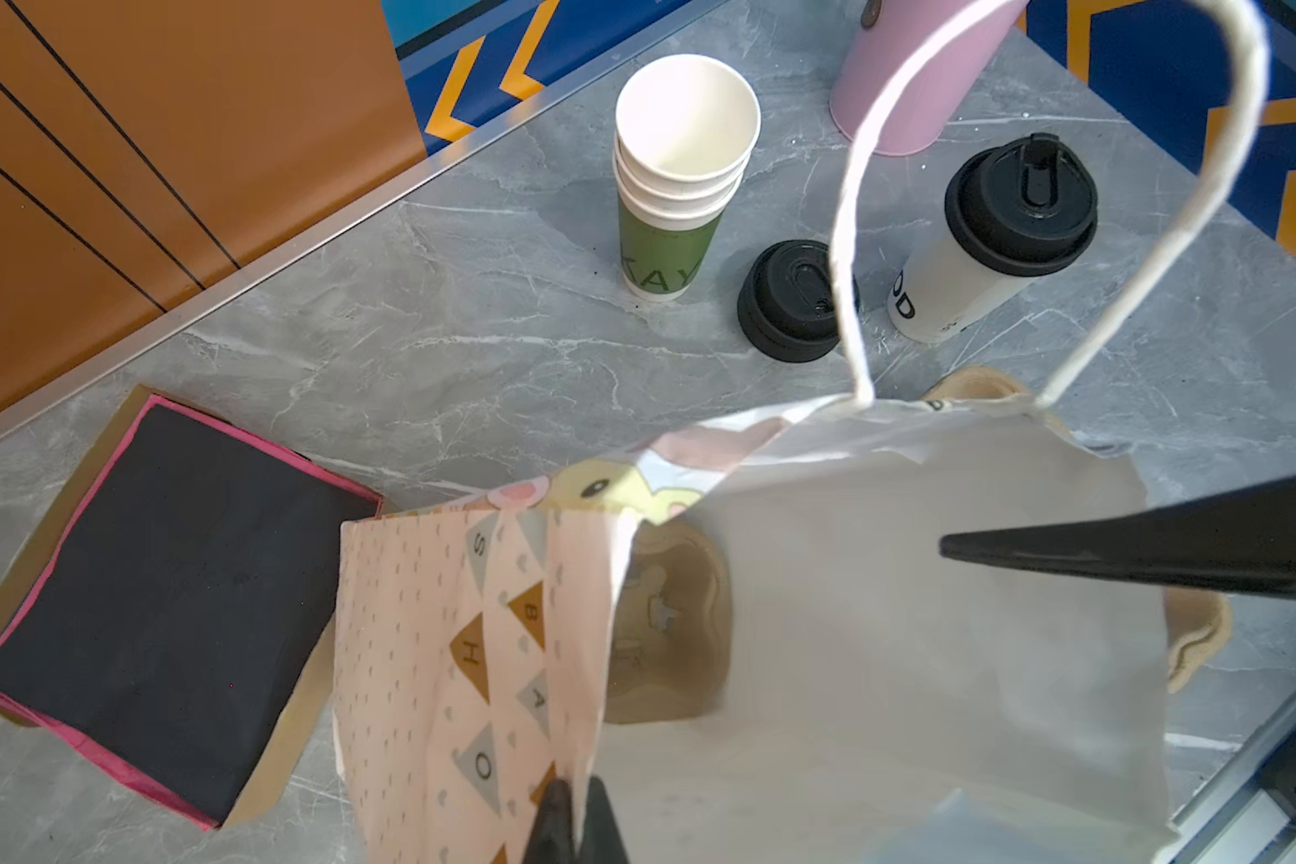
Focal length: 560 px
After exchanging the two side halves of this picture, would the left half contain the black napkin near (168, 587)? Format: JSON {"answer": "no"}
Would a gripper nudging the pink napkins near (88, 750) straight to the image's closest side edge push it right or left? Format: JSON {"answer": "left"}
After exchanging the two side halves of this picture, would the left half contain the black napkin near (168, 587)? Format: JSON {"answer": "no"}
